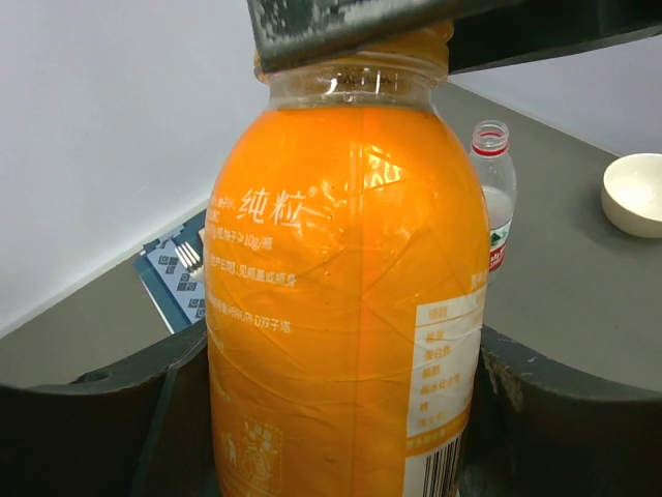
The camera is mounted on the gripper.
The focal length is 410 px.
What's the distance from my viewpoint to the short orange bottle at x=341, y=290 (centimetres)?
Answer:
The short orange bottle at x=341, y=290 sits about 7.0cm away.
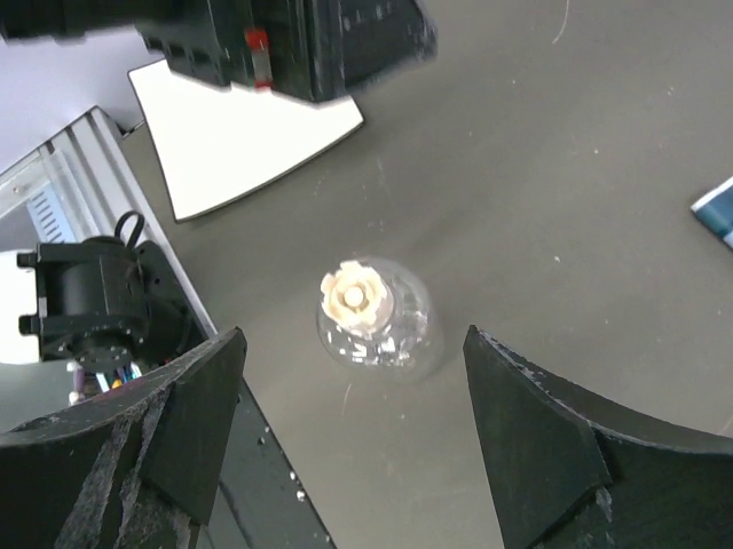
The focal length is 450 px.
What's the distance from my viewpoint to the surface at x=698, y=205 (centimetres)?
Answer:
The surface at x=698, y=205 sits about 35.1cm away.
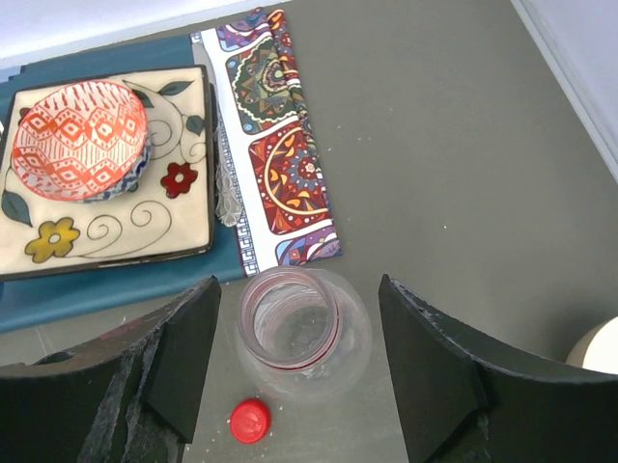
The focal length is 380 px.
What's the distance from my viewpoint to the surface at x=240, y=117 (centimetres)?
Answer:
The surface at x=240, y=117 sits about 39.7cm away.
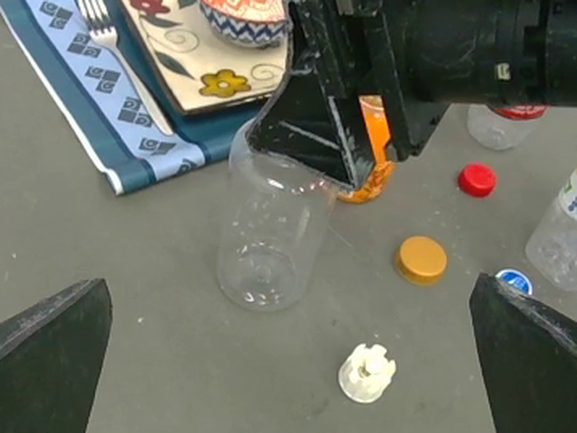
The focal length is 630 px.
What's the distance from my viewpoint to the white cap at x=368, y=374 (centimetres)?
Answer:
The white cap at x=368, y=374 sits about 41.6cm away.
